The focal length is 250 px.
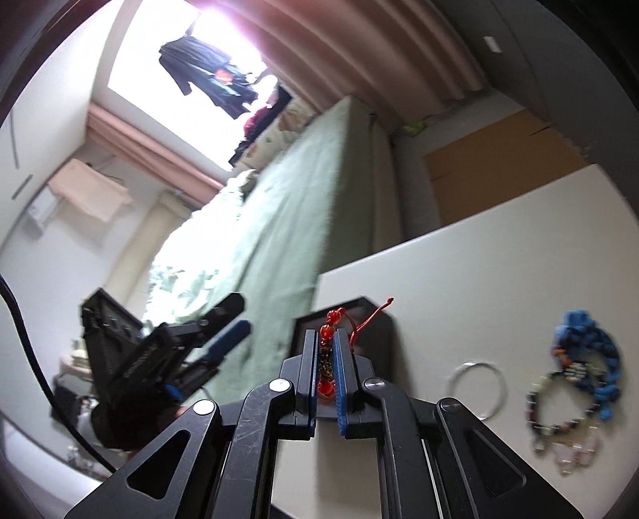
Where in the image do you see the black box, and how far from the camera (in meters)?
[380, 331], 0.229 meters

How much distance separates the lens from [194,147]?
1696 millimetres

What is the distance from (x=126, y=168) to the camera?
177.9cm

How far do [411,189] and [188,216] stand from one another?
211.8 centimetres

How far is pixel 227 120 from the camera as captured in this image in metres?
1.799

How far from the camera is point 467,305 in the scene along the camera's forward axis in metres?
0.198

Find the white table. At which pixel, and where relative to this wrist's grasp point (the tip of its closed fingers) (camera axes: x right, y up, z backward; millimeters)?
[499, 260], offset (168, 51, -61)

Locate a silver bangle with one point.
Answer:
(477, 389)

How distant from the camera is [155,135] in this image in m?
1.543

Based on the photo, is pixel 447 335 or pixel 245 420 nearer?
pixel 245 420

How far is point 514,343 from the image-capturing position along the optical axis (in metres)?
0.148

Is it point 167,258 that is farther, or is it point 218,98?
point 218,98

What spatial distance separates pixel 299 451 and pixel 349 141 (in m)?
0.888

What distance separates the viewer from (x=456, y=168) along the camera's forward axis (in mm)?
892

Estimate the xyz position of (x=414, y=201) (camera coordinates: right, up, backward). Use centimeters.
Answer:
(40.6, 32.4, -100.0)

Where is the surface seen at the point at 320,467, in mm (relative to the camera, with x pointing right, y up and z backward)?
(-2, -208, -207)

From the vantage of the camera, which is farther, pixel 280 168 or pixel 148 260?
pixel 148 260

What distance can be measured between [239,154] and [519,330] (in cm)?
214.1

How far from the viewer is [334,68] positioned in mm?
1055

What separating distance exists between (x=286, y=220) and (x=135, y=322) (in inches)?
20.74
